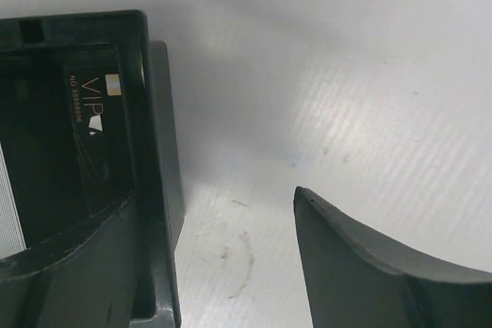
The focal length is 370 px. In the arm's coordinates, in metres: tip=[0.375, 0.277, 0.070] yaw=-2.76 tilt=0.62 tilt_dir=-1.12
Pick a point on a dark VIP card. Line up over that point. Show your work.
Dark VIP card: at (96, 125)
Going straight down, the gripper lands at: (225, 155)
Offset right in the image: about -0.048 m
Offset up in the image: about 0.028 m
Image right, in the arm's axes = (cos(yaw), sin(yaw)) = (cos(-2.76), sin(-2.76)) = (-0.928, -0.372)
Image up, in the arm's axes = (-sin(yaw), cos(yaw)) = (0.372, -0.928)
Move = offset right * image right + offset up * image up = -0.048 * (-0.928, -0.372) + 0.028 * (0.372, -0.928) = (0.055, -0.008) m
Target = tip + move = (0.375, 0.277) + (0.055, -0.008) = (0.430, 0.269) m
Distance to move = sqrt(0.055^2 + (-0.008)^2) = 0.056 m
Lined up before the move (within 0.02 m)? 0.056 >= 0.02, so no
